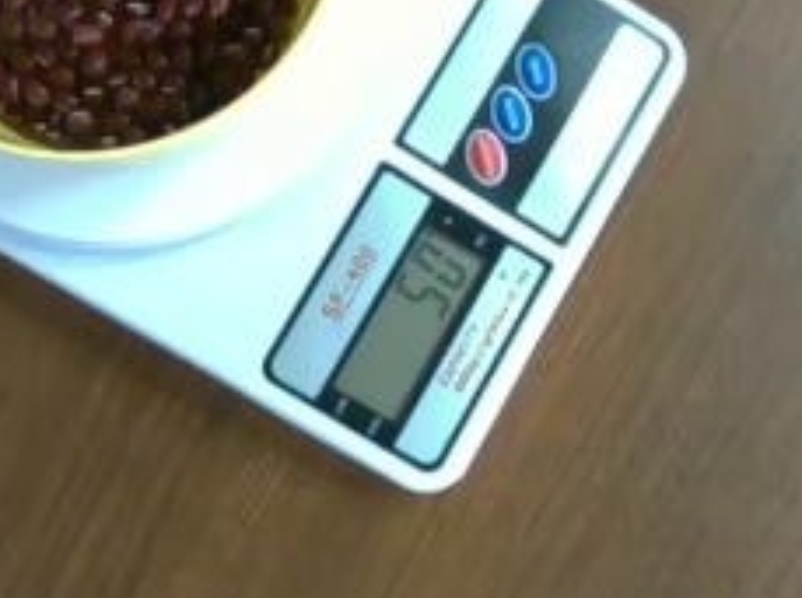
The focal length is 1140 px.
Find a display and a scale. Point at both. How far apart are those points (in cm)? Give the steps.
Display: at (436, 278), depth ≈ 31.4 cm
Scale: at (341, 257), depth ≈ 31.0 cm
Difference across the image ≈ 2.6 cm
Depth difference = 31.4 - 31.0 = 0.4 cm
Distance = √(difference across the image² + depth difference²) = √(2.6² + 0.4²) = 2.6 cm
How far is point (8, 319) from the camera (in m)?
0.329
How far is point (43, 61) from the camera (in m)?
0.287
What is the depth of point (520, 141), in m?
0.320
